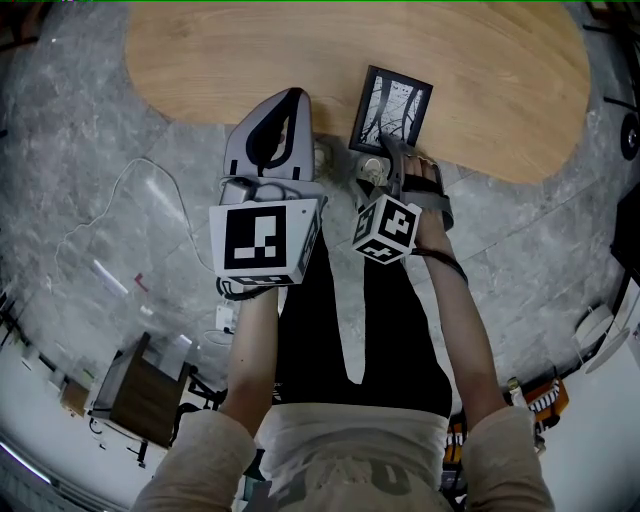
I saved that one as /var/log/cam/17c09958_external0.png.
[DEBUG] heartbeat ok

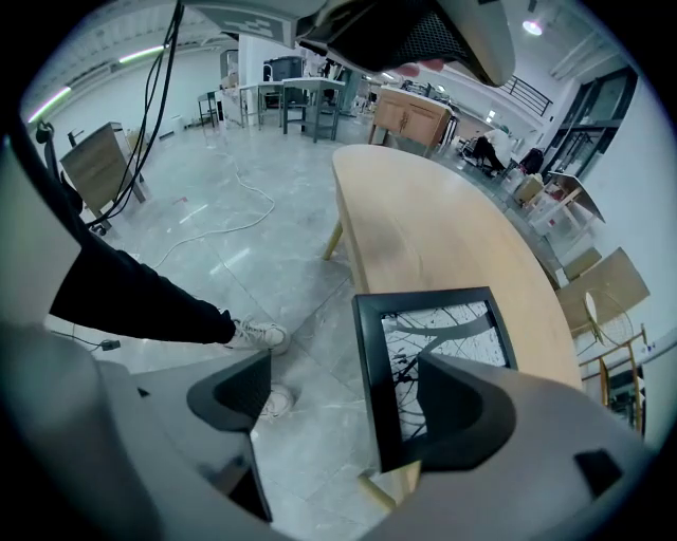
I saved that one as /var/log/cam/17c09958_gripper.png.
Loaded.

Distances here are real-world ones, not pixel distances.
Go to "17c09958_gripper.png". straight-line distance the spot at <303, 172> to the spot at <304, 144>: 89.1 centimeters
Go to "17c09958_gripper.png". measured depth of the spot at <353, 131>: 165.1 centimeters
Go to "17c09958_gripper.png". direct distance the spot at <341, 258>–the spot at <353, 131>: 200.6 centimeters
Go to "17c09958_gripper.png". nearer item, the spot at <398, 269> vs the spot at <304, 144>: the spot at <398, 269>
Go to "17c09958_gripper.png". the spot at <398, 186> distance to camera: 25.5 centimeters
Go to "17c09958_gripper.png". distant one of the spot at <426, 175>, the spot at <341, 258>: the spot at <341, 258>
